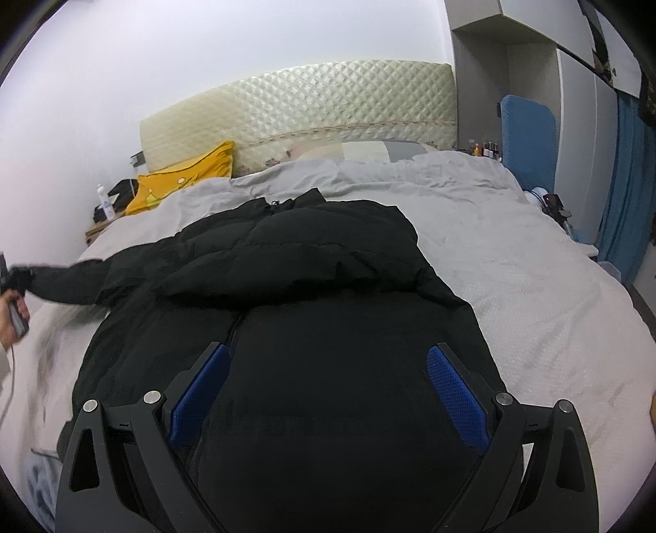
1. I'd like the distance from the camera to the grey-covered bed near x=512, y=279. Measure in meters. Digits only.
0.341
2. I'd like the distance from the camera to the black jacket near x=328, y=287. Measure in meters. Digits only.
0.315
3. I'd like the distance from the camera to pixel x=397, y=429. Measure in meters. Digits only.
0.172
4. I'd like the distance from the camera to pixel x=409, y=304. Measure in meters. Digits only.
0.299
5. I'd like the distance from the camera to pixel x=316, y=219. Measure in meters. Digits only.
0.357
